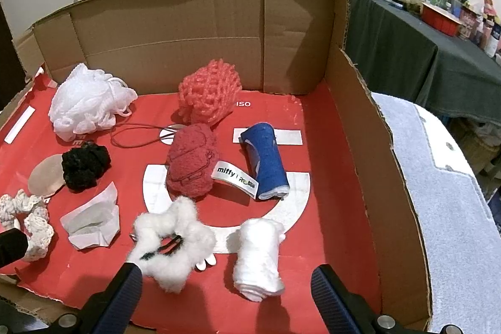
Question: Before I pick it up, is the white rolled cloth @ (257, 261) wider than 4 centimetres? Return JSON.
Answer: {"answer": false}

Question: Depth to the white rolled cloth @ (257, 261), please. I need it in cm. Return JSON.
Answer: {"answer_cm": 14.4}

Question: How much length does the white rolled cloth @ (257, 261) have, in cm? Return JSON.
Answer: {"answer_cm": 5.1}

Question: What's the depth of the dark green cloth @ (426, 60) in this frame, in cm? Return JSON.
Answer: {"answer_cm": 44.5}

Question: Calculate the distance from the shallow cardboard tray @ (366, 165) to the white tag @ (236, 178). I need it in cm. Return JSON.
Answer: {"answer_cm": 9.0}

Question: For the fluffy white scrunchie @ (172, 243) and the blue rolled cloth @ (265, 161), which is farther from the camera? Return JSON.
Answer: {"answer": "blue rolled cloth"}

